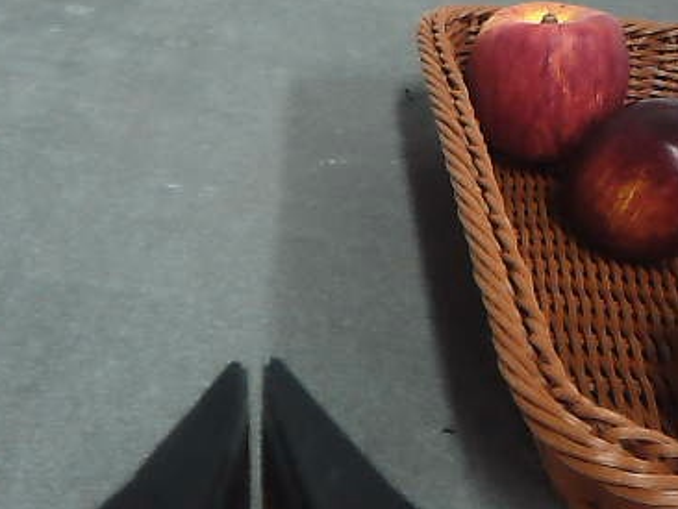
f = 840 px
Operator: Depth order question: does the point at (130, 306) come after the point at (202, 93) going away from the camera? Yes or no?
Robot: no
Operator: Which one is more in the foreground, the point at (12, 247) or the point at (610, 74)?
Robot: the point at (12, 247)
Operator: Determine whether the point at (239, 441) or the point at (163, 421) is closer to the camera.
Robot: the point at (239, 441)
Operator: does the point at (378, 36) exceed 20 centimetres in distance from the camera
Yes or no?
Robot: yes
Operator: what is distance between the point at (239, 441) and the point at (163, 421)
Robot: roughly 17.0 centimetres
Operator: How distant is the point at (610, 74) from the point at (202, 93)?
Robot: roughly 20.3 centimetres
